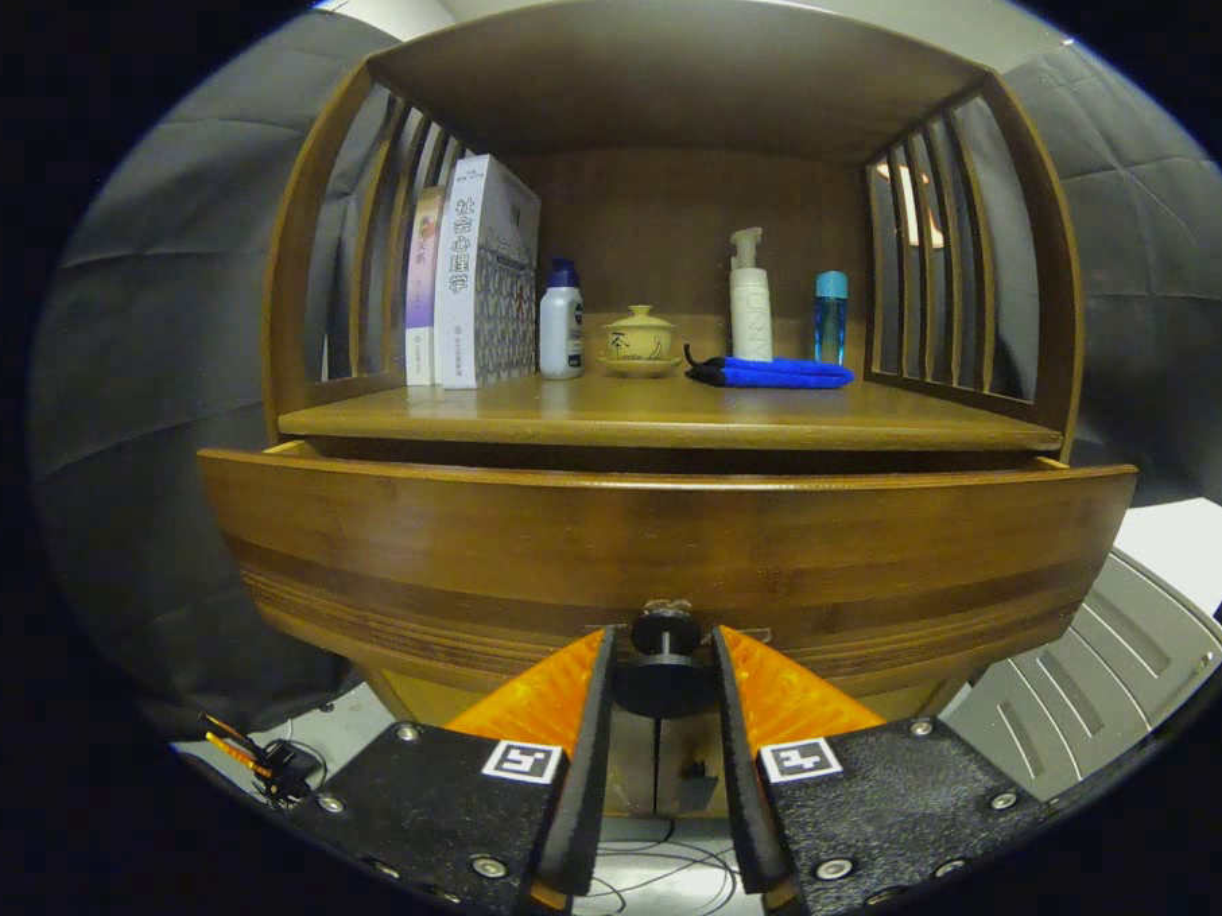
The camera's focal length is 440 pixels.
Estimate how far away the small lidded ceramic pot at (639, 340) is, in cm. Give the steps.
Actual span ≈ 6.8 cm
Opposite edges: (605, 341), (674, 341)
Apparent span = 674 - 605 = 69 px
Distance = focal length * actual span / apparent span = 440 * 6.8 / 69 = 43.4 cm
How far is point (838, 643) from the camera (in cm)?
16.1
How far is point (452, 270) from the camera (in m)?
0.31
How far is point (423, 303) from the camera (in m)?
0.35
